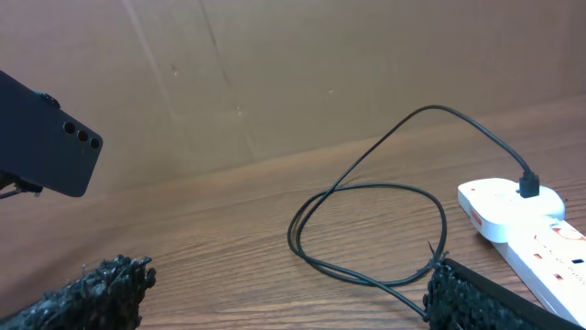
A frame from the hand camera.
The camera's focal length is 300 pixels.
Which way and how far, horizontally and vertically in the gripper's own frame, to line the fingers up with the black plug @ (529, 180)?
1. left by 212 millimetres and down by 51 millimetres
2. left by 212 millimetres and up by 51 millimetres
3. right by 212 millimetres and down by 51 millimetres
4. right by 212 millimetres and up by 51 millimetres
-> 3
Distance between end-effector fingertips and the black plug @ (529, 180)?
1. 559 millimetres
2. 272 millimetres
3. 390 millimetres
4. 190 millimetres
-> 2
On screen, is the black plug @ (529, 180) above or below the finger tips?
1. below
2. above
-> 2
